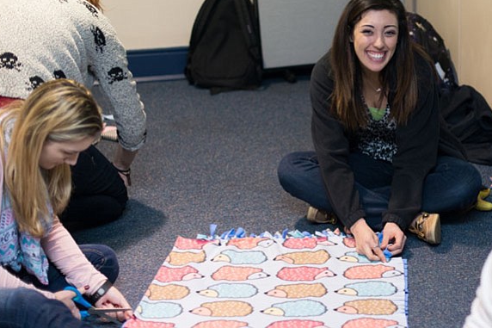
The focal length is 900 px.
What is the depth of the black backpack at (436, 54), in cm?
355.7
